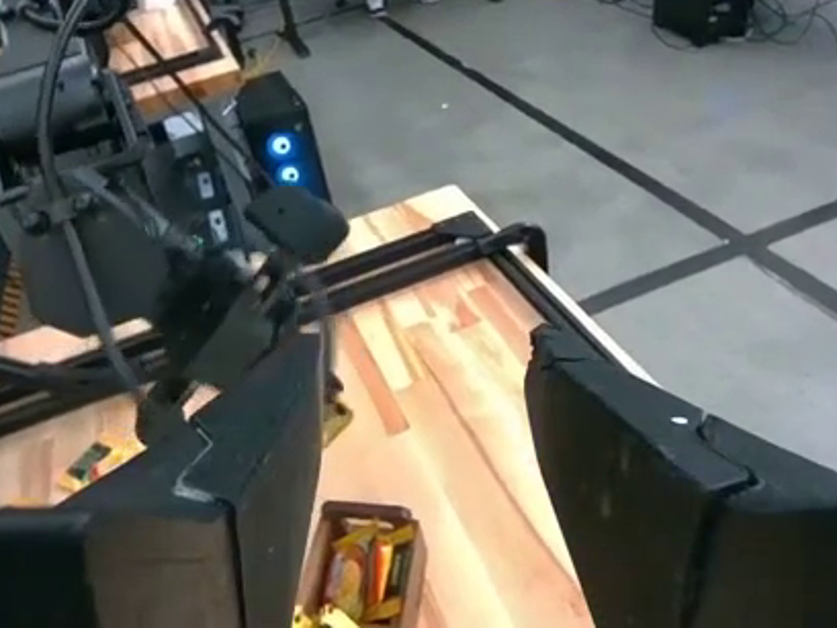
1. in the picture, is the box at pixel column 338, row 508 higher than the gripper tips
No
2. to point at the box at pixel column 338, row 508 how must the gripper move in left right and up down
Left 0.038 m; down 0.306 m
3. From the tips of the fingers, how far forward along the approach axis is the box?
Around 0.313 m
